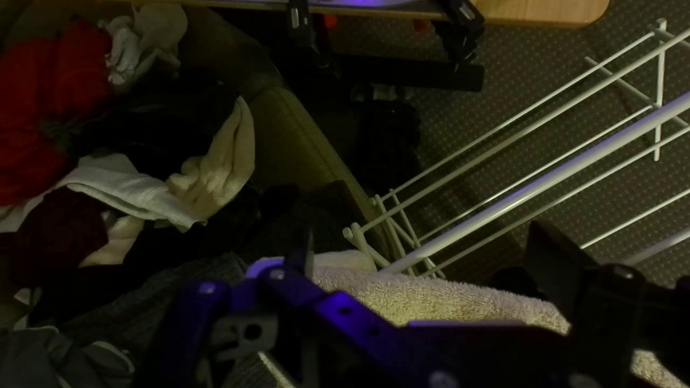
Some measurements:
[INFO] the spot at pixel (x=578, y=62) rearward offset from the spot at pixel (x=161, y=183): 67.0 cm
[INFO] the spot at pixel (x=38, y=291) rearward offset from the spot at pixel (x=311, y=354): 63.1 cm
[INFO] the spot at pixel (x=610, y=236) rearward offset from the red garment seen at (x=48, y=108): 61.7 cm
